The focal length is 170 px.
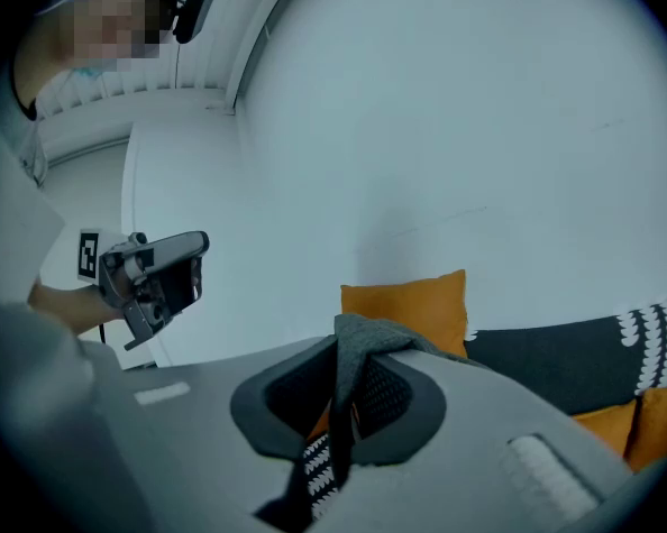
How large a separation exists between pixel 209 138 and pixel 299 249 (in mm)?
1392

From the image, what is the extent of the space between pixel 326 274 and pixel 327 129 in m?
0.609

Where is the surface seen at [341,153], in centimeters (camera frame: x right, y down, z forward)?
(2.6, -40.2, 52.9)

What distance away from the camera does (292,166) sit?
78.6cm

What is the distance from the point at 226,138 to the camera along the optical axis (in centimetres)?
117.4

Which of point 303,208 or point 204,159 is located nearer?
point 303,208

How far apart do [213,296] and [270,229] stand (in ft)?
1.995

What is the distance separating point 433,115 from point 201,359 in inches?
63.01

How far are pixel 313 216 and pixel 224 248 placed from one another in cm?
79.8

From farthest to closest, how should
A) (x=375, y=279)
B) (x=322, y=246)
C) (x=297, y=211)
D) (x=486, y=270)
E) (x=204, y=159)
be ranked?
(x=204, y=159), (x=297, y=211), (x=322, y=246), (x=375, y=279), (x=486, y=270)

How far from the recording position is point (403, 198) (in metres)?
0.415

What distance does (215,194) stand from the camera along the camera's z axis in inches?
43.82

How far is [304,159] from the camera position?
2.285ft

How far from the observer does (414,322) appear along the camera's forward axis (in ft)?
1.273

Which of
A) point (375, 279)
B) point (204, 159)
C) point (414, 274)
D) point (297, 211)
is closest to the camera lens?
point (414, 274)

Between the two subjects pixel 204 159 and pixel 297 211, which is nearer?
pixel 297 211

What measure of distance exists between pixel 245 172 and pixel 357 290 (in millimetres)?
1372

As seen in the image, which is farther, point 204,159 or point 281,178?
point 204,159

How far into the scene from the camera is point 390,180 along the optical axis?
428 mm

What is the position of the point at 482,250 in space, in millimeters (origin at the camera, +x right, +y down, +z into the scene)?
(328, -32, 296)

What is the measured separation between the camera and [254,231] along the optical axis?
49.48 inches

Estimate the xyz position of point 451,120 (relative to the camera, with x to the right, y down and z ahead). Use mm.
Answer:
(261, -327, 251)

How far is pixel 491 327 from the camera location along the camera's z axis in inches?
11.90
